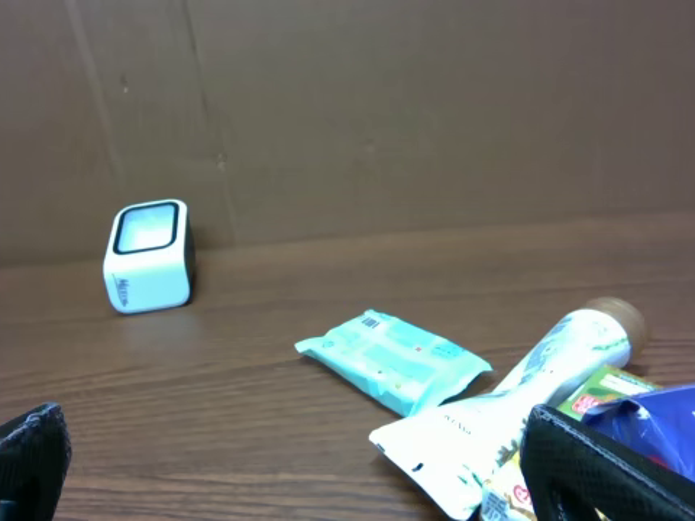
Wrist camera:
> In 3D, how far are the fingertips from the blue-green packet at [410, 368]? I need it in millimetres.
Something like 273 millimetres.
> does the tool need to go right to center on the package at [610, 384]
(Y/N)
Y.
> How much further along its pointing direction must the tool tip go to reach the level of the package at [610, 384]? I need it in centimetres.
15.6 centimetres from the fingertips.
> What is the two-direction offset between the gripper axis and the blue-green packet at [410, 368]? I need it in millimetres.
You'd move 86 millimetres to the right and 148 millimetres down.
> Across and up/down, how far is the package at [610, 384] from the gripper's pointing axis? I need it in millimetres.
Aligning the claw with the package at [610, 384] in the gripper's own frame takes 193 millimetres to the right and 117 millimetres down.
